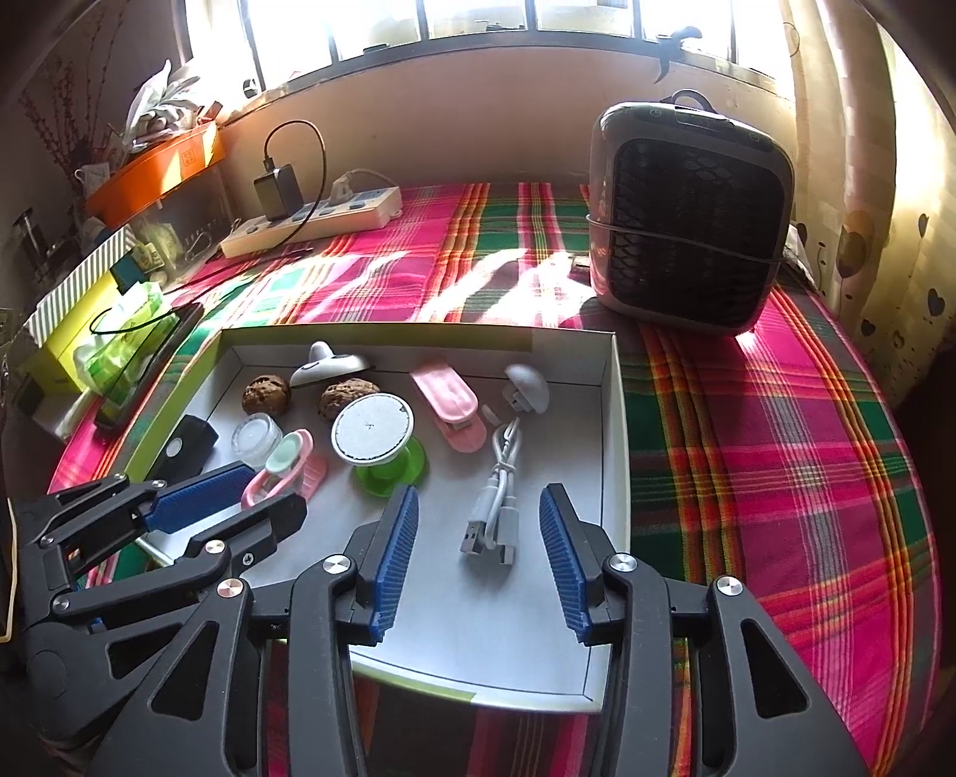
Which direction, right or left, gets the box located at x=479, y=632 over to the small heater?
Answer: right
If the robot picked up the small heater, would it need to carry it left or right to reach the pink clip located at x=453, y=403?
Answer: left
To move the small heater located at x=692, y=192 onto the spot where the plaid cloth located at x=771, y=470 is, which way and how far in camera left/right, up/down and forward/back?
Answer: right 1.6 in, down 5.4 in and forward 0.0 in
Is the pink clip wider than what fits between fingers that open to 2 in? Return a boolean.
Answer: false
